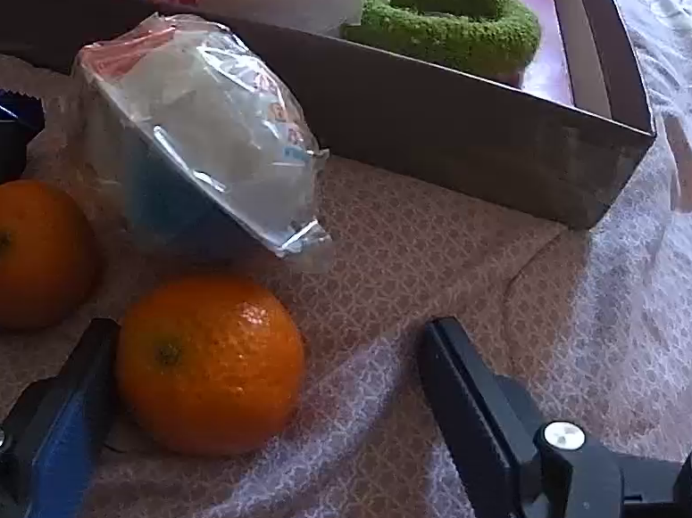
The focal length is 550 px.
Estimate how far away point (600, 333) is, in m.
0.122
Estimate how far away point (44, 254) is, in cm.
11.5
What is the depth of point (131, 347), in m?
0.102
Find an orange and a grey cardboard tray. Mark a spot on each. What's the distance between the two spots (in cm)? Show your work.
Orange: at (210, 360), depth ≈ 9.6 cm
Grey cardboard tray: at (483, 138), depth ≈ 14.0 cm
Gap across the image ≈ 8.1 cm
Depth gap = 14.0 - 9.6 = 4.4 cm
Distance = sqrt(gap across the image^2 + depth gap^2) = sqrt(8.1^2 + 4.4^2) = 9.2 cm
